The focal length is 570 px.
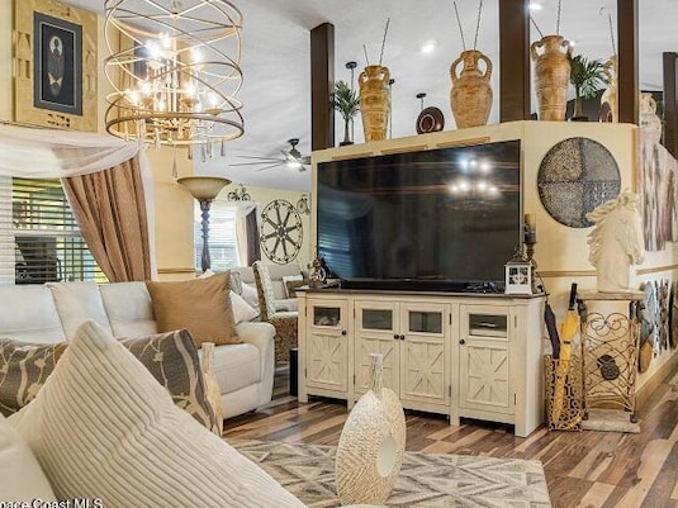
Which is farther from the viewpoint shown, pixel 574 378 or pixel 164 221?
pixel 164 221

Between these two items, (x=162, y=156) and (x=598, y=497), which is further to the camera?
(x=162, y=156)

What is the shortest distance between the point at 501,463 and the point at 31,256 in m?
3.58

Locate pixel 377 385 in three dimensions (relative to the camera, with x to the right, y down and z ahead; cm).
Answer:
(17, 58, 251)

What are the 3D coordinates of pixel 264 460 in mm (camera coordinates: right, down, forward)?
(-418, 1156, 3189)

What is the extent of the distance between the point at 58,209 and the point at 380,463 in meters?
3.31

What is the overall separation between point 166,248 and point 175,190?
1.74 ft

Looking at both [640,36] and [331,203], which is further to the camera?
[640,36]

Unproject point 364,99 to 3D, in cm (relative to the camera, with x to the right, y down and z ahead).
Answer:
(21, -130, 483)

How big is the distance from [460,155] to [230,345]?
7.09 ft

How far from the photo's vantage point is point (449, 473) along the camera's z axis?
2.98 meters

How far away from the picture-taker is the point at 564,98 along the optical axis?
421 cm

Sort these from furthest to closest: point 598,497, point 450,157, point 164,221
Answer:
point 164,221 > point 450,157 > point 598,497

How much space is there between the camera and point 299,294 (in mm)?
4656

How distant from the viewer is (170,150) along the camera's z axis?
5.08 meters

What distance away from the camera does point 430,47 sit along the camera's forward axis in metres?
5.66

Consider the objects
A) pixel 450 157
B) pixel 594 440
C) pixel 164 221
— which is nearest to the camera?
pixel 594 440

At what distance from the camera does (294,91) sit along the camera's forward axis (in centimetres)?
631

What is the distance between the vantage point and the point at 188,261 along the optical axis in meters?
5.19

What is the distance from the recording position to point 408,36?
5.32 meters

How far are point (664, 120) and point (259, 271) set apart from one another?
15.5 feet

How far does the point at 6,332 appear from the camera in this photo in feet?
10.8

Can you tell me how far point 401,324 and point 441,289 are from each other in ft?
1.47
